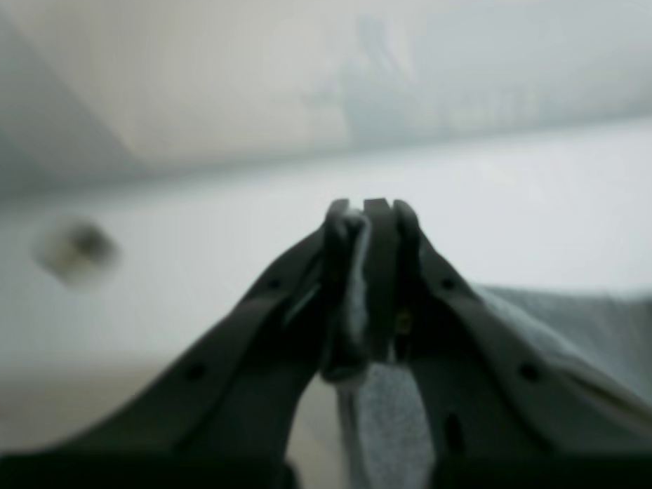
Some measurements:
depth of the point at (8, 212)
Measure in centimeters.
approximately 56.8 centimeters

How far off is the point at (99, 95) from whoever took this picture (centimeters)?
approximately 46.5 centimeters

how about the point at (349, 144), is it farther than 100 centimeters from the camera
no

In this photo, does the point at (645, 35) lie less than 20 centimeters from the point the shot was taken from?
no

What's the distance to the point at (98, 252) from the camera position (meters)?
approximately 0.483 meters

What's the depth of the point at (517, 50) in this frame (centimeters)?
approximately 43.0 centimeters

